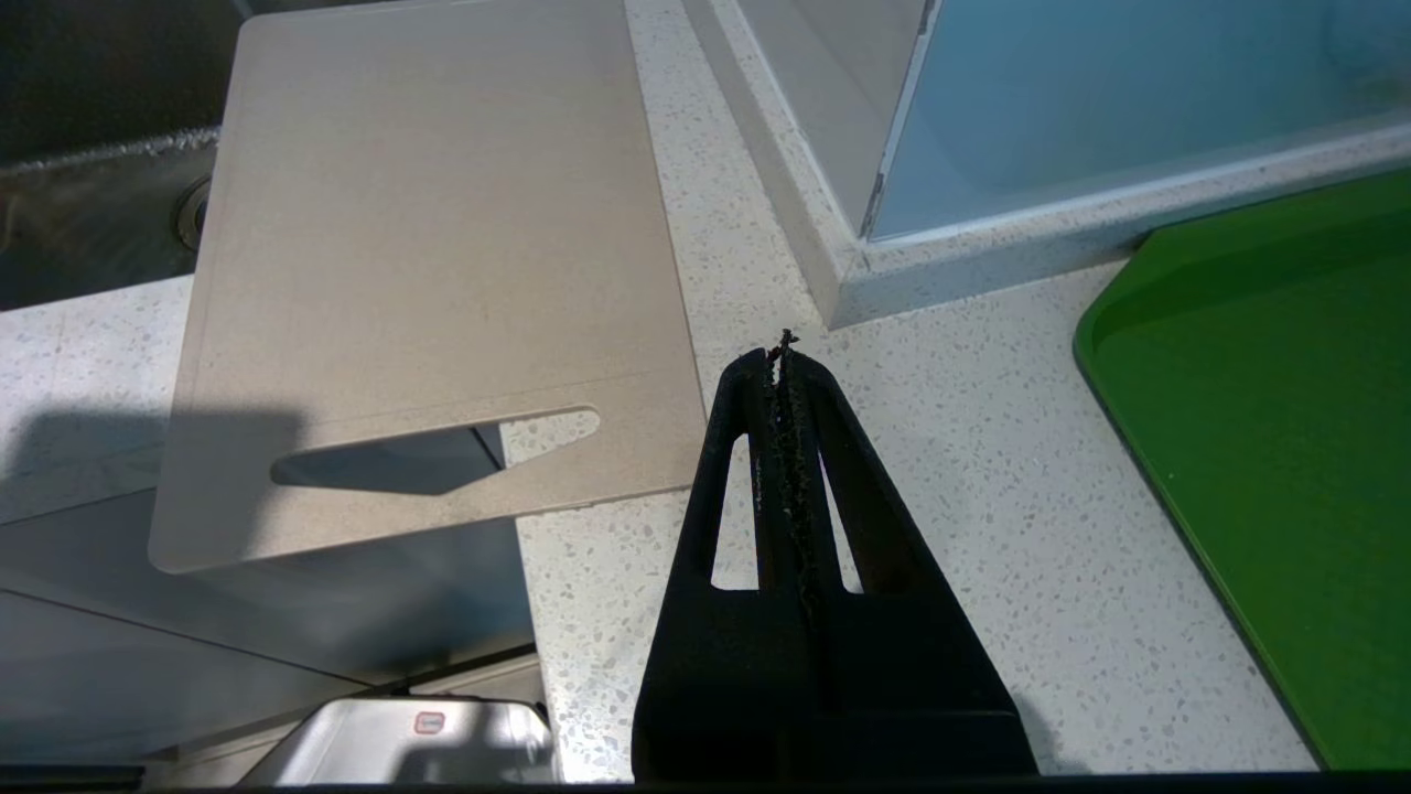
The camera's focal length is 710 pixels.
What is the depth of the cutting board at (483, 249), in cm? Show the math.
Real size ≈ 24.8 cm
Edge pixels: (192, 299), (665, 219)
Size in pixels = √((665 - 192)² + (299 - 219)²) = 480 px
Depth = focal length × real size / size in pixels = 710 × 24.8 / 480 = 36.7 cm
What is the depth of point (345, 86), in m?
0.43
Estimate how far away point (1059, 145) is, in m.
0.32
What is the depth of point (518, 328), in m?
0.36
